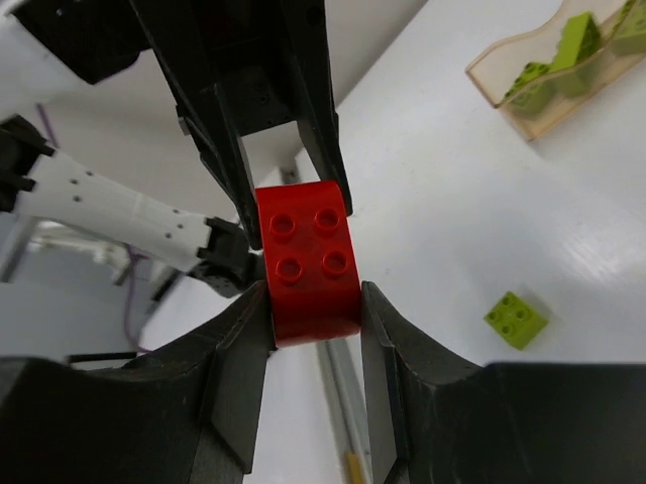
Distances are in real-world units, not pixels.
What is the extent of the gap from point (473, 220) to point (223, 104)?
0.985ft

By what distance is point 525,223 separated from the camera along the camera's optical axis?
1.144 feet

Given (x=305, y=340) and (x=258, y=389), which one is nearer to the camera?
(x=258, y=389)

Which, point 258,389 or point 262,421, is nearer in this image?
point 258,389

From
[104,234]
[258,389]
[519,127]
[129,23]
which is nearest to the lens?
[258,389]

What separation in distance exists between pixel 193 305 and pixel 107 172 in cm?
31.7

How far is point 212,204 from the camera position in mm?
832

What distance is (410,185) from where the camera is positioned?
48.6cm

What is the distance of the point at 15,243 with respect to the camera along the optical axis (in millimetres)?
929

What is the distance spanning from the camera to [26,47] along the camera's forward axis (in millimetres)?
250

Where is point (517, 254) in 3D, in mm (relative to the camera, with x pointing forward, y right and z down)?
(342, 161, 13)

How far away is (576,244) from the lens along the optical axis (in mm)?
308

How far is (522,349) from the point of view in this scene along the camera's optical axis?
0.31 metres

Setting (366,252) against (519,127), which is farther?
(366,252)

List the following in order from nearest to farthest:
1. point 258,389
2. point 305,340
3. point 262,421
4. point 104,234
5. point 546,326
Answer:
point 258,389
point 305,340
point 546,326
point 104,234
point 262,421

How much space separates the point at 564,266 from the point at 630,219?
0.181 ft

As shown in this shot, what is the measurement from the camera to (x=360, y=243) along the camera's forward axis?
0.51 metres

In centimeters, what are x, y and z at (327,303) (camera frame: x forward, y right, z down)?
(13.6, -0.1, 2.2)

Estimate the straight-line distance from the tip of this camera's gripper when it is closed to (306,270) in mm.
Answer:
15

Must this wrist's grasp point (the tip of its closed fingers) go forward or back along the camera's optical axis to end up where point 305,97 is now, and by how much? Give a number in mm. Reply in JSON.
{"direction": "forward", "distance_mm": 19}

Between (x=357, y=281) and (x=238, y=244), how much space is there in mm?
408

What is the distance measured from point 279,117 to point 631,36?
0.990ft

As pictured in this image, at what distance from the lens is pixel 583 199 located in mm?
318

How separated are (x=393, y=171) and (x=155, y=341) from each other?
2.435ft

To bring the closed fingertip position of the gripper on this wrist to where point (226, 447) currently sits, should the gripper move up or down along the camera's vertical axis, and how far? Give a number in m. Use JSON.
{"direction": "down", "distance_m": 0.025}

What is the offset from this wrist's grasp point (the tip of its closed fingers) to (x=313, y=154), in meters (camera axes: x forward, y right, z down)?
(0.038, -0.003, -0.059)

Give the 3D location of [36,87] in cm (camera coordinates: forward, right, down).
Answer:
(27.9, -21.1, -10.9)
